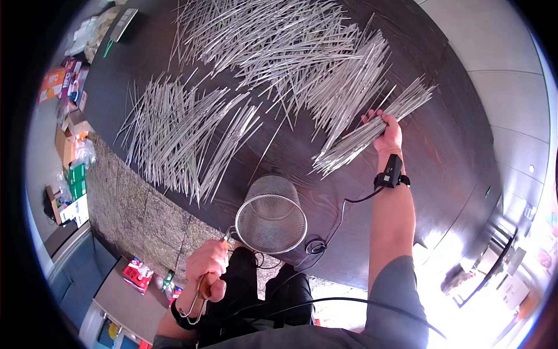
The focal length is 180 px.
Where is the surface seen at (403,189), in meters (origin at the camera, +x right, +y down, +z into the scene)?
(0.221, 0.030, 0.331)

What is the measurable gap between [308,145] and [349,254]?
1.476ft

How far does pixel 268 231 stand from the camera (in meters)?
0.48

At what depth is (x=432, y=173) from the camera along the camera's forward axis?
1.884ft

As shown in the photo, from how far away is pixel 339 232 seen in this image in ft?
1.93

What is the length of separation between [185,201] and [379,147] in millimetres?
610

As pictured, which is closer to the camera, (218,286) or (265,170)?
(218,286)

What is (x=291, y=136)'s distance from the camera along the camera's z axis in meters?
0.47

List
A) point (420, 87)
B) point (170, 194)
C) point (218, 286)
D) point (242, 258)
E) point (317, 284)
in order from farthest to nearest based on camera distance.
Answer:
point (317, 284) > point (242, 258) > point (170, 194) > point (420, 87) > point (218, 286)

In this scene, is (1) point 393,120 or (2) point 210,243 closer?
(2) point 210,243

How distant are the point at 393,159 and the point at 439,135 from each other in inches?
16.15

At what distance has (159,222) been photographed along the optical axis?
3.237 ft

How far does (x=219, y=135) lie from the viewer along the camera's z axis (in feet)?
1.48

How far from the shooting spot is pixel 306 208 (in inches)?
21.97

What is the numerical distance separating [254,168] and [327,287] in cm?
140.9

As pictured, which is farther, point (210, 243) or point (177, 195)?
point (177, 195)

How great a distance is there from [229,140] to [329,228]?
16.96 inches

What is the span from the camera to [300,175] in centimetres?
51.6

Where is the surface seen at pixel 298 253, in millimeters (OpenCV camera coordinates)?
(-2, 290, 617)

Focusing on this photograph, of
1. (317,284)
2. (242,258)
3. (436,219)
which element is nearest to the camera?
(242,258)

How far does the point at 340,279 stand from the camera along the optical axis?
0.68m

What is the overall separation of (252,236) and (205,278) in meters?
0.22

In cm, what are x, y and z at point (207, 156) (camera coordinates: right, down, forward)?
(-26.1, -5.4, 46.5)
